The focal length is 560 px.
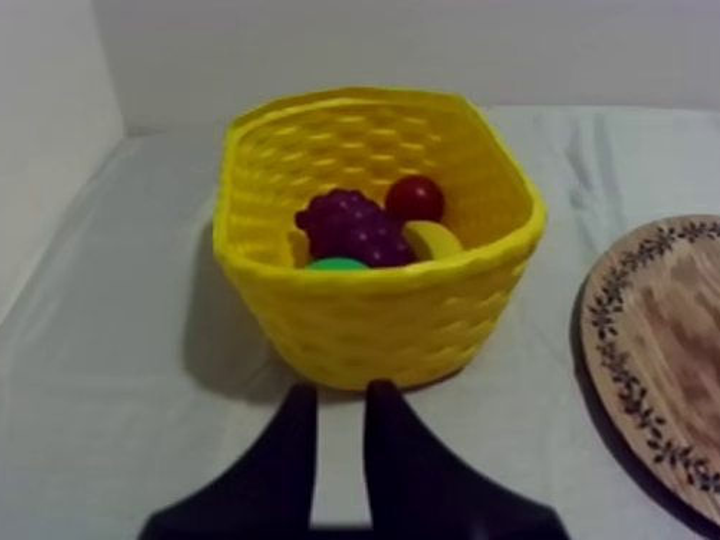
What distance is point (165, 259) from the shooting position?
0.49m

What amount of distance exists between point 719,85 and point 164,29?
0.75 meters

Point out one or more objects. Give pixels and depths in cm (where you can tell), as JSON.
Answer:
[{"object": "banana", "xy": [434, 240], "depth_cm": 41.4}, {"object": "basket", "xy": [377, 323], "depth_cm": 29.7}, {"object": "purple grapes", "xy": [349, 227], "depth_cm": 38.2}, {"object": "green fruit", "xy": [338, 263]}, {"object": "small red fruit", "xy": [416, 196], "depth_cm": 45.3}]

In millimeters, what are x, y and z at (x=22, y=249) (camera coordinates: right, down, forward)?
(-333, -22, 478)

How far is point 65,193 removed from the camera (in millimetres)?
561

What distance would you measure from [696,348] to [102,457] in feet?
1.37

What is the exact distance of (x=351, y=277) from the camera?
10.64 inches

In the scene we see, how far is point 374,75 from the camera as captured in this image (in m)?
0.66

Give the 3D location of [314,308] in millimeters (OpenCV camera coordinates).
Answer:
(-24, 19, 285)

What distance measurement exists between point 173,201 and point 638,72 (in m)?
0.60

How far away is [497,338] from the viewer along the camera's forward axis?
0.38 m

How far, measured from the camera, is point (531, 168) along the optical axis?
1.801ft

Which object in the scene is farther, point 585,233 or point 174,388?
point 585,233

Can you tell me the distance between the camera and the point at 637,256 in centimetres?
42.6

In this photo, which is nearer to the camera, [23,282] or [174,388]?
[174,388]

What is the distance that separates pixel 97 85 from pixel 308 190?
36.4 centimetres

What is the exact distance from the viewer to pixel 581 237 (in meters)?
0.46

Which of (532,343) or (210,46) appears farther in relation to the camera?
(210,46)
